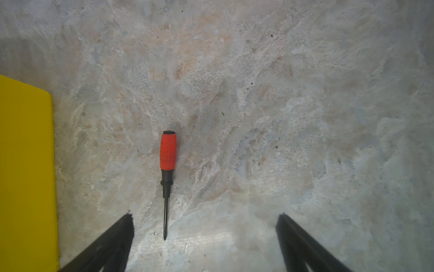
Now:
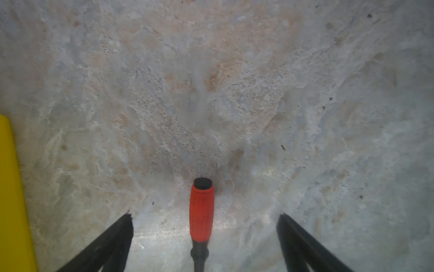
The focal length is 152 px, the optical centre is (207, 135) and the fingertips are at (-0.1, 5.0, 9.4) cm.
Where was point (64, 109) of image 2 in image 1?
[86, 90]
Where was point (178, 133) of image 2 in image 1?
[156, 104]
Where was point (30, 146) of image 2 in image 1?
[62, 113]
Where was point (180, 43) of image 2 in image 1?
[159, 51]
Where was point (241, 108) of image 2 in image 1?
[196, 89]
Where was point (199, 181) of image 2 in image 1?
[166, 131]
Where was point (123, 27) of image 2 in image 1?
[126, 43]
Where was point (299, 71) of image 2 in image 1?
[231, 67]
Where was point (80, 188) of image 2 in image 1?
[91, 140]
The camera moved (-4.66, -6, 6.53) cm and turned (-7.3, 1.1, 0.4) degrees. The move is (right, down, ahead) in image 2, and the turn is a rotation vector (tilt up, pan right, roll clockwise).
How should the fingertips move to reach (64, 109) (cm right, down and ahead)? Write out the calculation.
In image 1: (86, 90)
Lens distortion: small
Corrected for the turn = (86, 90) rotated by (7.3, -1.1, -0.4) degrees = (75, 68)
Disparity in y = 68 - 109 = -41 px
Pixels from centre = 68 - 135 = -67 px
Depth = (focal length × move down - pixels from centre × move ahead) / disparity = (152 × (-6) - (-67) × 6.53) / (-41) = (-912 - (-437.51)) / (-41) = -474.49 / (-41) = 11.6 cm
Right of the camera ≈ -10.9 cm
Down from the camera ≈ -1.8 cm
Offset = (right, down, depth) - fingertips = (-10.9, -1.8, 11.6) - (-0.1, 5.0, 9.4) = (-10.8, -6.8, 2.2) cm
Between the fingers? no
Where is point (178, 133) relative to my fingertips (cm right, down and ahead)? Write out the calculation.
In image 1: (156, 104)
Lens distortion: small, but non-square pixels can throw off triangulation
Estimated depth ≈ 12.7 cm
Right of the camera = (x - centre x) × depth / focal length = (178 - 207) × 12.7 / 152 = -2.4 cm
Down from the camera = (y - centre y) × depth / focal length = (133 - 135) × 12.7 / 152 = -0.2 cm
Offset = (right, down, depth) - fingertips = (-2.4, -0.2, 12.7) - (-0.1, 5.0, 9.4) = (-2.3, -5.2, 3.3) cm
Between the fingers? no
